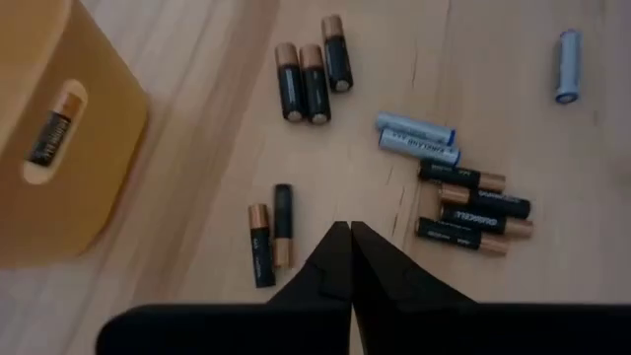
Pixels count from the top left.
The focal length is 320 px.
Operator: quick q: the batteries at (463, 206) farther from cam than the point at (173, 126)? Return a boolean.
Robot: False
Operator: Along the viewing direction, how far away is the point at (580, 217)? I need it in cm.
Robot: 15.9 centimetres.
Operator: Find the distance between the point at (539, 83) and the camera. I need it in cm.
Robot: 18.3 centimetres.
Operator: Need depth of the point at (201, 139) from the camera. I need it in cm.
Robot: 19.4 centimetres.
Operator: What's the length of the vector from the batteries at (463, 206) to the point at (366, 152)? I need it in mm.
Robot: 58 millimetres.
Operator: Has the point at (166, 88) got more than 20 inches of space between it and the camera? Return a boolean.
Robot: False
